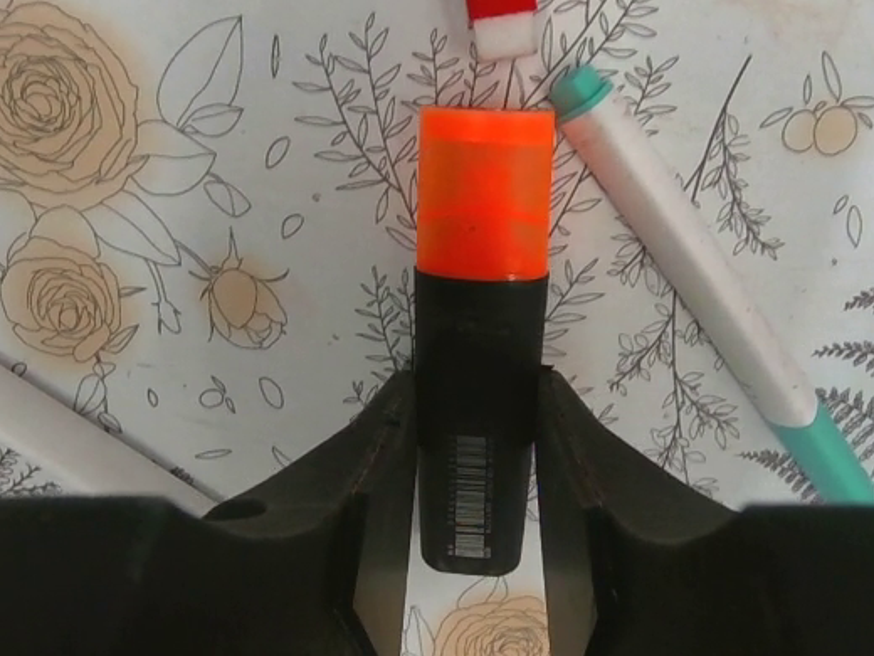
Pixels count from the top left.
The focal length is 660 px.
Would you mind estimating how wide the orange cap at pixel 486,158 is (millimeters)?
Just about 25 millimeters.
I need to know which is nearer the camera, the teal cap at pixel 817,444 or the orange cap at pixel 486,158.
The orange cap is in front.
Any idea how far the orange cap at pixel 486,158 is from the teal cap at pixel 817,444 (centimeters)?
Best guess: 10.1 centimeters.
